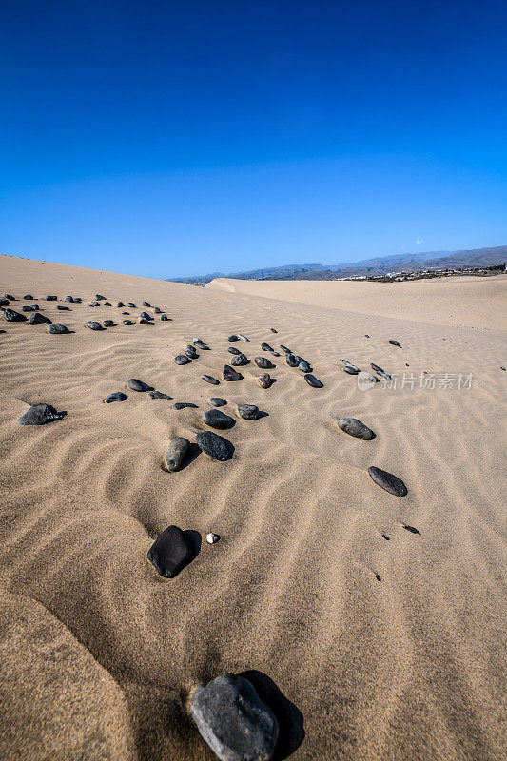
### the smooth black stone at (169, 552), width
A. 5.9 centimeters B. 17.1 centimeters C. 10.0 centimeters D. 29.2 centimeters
C

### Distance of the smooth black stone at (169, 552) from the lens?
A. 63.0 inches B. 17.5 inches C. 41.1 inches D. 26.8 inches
D

